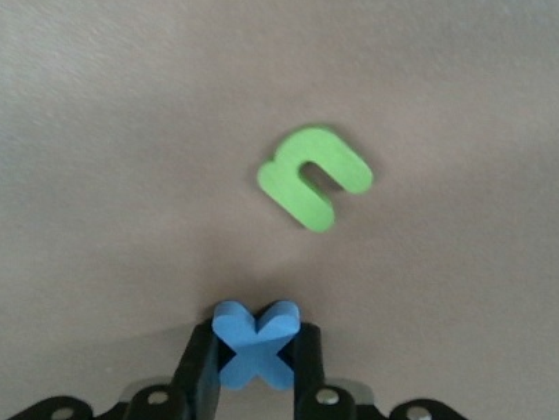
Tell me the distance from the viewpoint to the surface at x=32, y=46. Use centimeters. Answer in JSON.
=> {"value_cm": 13.7}
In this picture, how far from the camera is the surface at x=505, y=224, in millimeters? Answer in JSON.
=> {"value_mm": 150}
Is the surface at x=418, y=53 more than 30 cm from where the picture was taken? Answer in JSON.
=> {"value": false}
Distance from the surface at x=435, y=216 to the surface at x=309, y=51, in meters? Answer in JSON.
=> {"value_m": 0.057}
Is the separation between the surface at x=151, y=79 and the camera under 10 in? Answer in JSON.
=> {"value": true}
